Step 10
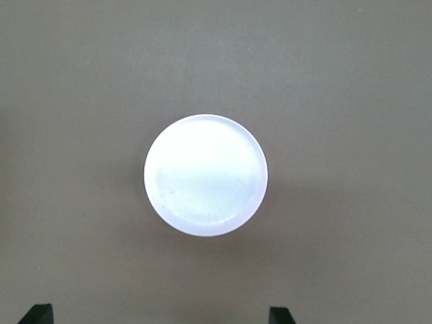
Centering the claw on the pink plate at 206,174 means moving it 4 cm right and 2 cm up.
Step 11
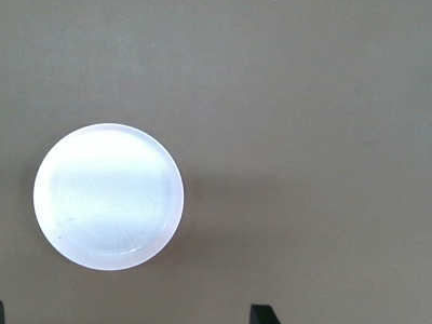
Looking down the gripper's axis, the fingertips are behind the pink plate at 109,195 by 37 cm.
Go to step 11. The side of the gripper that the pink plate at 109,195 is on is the left.
